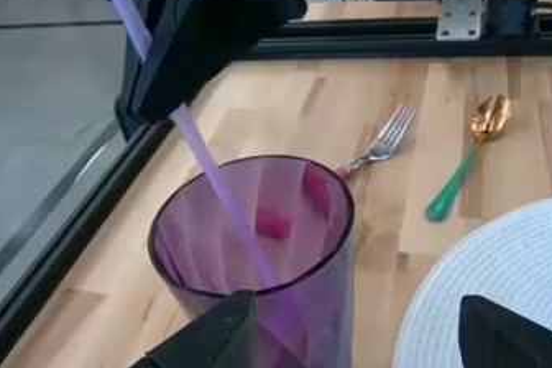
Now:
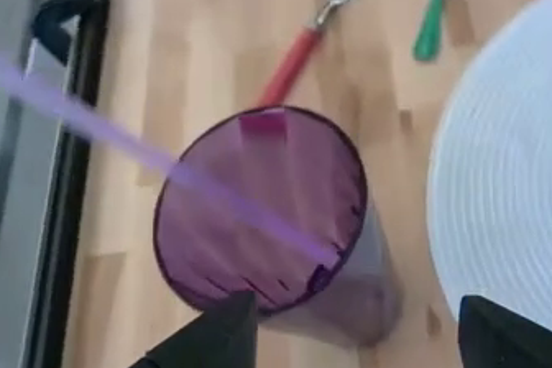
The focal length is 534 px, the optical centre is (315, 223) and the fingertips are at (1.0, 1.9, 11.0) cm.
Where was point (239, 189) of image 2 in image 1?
[247, 206]
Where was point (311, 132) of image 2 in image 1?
[330, 187]
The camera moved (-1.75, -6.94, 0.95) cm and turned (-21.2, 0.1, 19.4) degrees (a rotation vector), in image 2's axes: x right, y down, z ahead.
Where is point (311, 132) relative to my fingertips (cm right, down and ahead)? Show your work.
Same point in image 1: (330, 187)
Lens distortion: small
Corrected for the turn = (330, 187) rotated by (21.2, -0.1, -19.4) degrees = (281, -26)
Parallax in y = -26 - 132 = -158 px
Pixels from centre = -26 - 223 = -249 px
Depth = (focal length * move down - pixels from centre * move ahead) / parallax = (534 * (-6.94) - (-249) * 0.95) / (-158) = (-3705.96 - (-236.55)) / (-158) = -3469.41 / (-158) = 22.0 cm
Right of the camera = (x - centre x) * depth / focal length = (311 - 315) * 22.0 / 534 = -0.2 cm
Down from the camera = (y - centre y) * depth / focal length = (132 - 223) * 22.0 / 534 = -3.7 cm
From the fingertips = (right, down, depth) - fingertips = (-0.2, -3.7, 22.0) - (1.0, 1.9, 11.0) = (-1.2, -5.6, 11.0) cm
Between the fingers? no
